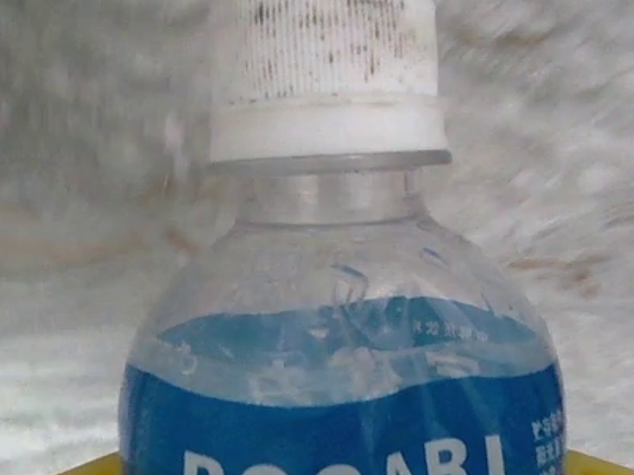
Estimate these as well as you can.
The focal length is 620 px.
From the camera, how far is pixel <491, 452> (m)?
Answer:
0.062 meters.
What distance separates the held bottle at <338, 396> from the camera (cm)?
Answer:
6.0 centimeters.
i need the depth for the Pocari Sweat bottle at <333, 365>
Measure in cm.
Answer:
6.2 centimeters.
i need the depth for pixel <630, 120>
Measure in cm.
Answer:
20.6 centimeters.
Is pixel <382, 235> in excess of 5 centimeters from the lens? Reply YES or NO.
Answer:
YES.
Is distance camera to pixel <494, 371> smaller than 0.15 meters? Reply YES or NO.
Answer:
YES.
